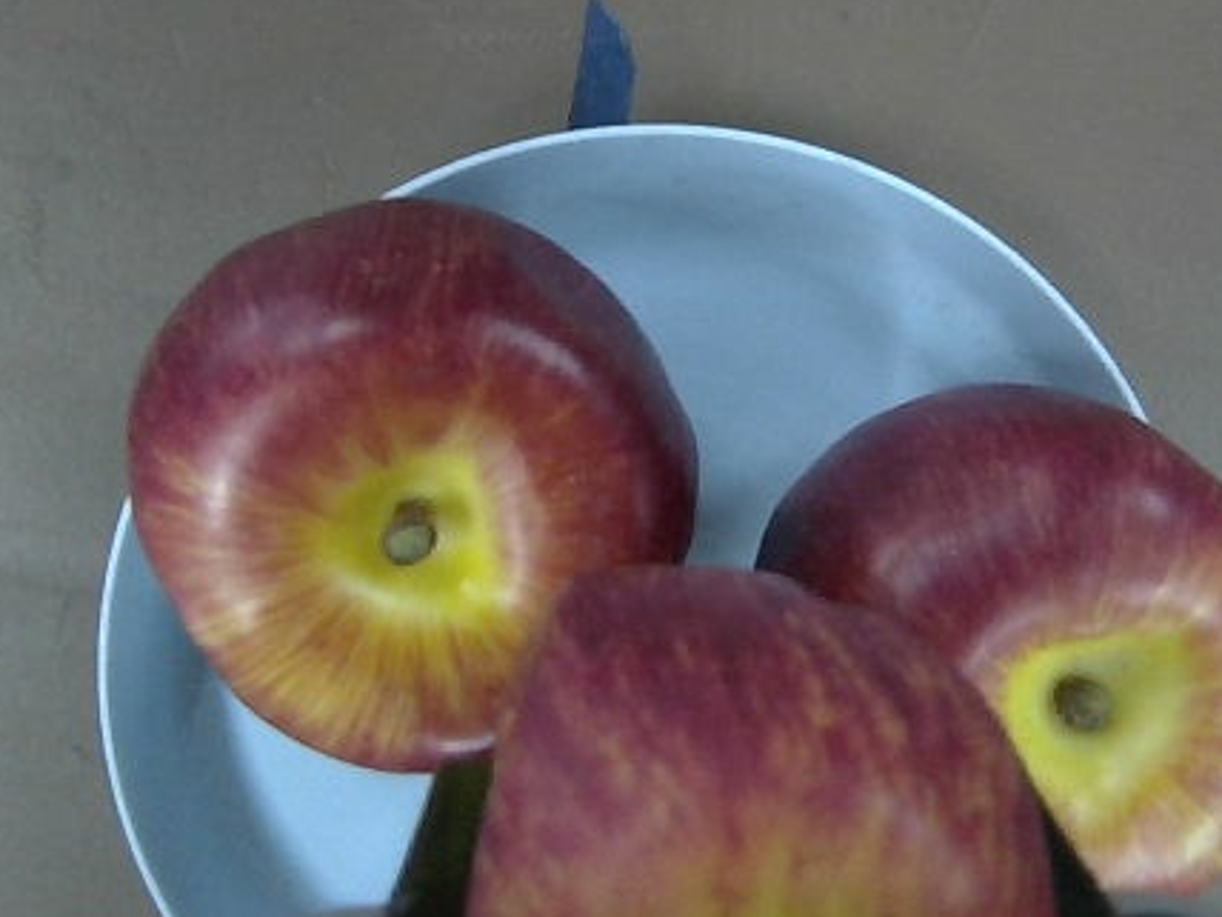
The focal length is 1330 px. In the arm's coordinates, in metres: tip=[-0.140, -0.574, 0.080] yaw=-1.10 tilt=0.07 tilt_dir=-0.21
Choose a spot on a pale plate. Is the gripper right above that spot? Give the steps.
Pale plate: pixel (806, 289)
Going straight down, the gripper lands at: (671, 640)
Offset right in the picture ≈ 0.024 m
Offset up in the picture ≈ 0.063 m
Picture right, in the arm's axes = (cos(yaw), sin(yaw)) = (cos(-1.10), sin(-1.10)) = (0.454, -0.891)
Picture up, in the arm's axes = (-sin(yaw), cos(yaw)) = (0.891, 0.454)
Move = offset right × picture right + offset up × picture up = 0.024 × (0.454, -0.891) + 0.063 × (0.891, 0.454) = (0.067, 0.007) m
Target = tip + move = (-0.140, -0.574) + (0.067, 0.007) = (-0.073, -0.567) m
Distance to move = √(0.067² + 0.007²) = 0.067 m
Lined up (within 0.02 m)? 0.067 ≥ 0.02, so no
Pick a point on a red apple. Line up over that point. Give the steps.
Red apple: pixel (1117, 604)
Going straight down, the gripper lands at: (671, 640)
Offset right in the picture ≈ 0.052 m
Offset up in the picture ≈ 0.023 m
Picture right, in the arm's axes = (cos(yaw), sin(yaw)) = (cos(-1.10), sin(-1.10)) = (0.454, -0.891)
Picture up, in the arm's axes = (-sin(yaw), cos(yaw)) = (0.891, 0.454)
Move = offset right × picture right + offset up × picture up = 0.052 × (0.454, -0.891) + 0.023 × (0.891, 0.454) = (0.044, -0.036) m
Target = tip + move = (-0.140, -0.574) + (0.044, -0.036) = (-0.096, -0.610) m
Distance to move = √(0.044² + (-0.036)²) = 0.057 m
Lined up before moving (within 0.02 m)? 0.057 ≥ 0.02, so no
